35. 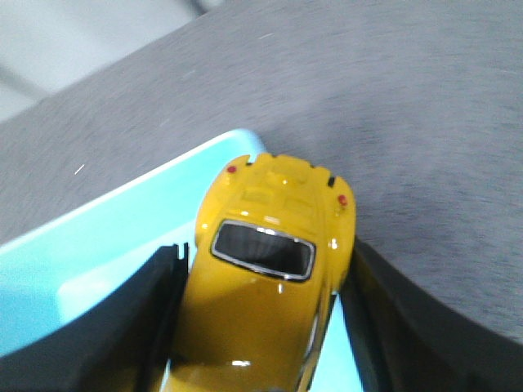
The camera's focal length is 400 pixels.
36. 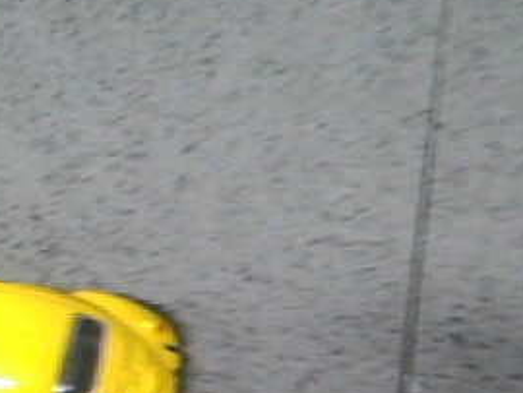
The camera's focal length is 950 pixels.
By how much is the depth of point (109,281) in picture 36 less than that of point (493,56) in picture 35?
0.06m
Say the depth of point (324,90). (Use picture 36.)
0.31m
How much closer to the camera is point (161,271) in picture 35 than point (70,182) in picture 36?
0.21m
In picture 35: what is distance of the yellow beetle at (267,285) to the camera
0.10m
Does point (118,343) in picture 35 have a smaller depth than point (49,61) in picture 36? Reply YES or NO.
YES
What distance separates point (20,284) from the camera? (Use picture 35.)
0.32m
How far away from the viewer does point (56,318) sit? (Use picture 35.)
0.34m
